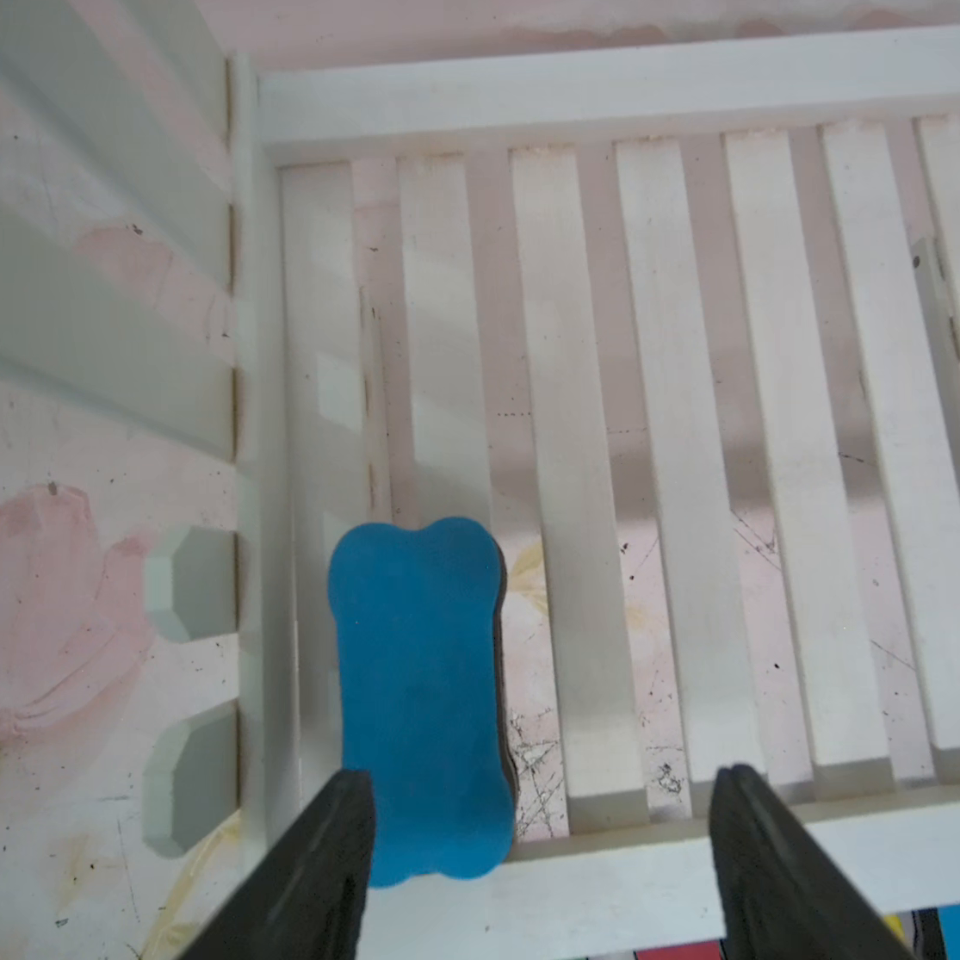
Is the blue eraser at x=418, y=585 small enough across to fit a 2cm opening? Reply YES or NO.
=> NO
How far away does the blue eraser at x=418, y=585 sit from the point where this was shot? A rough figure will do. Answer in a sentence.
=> The depth is 13cm.
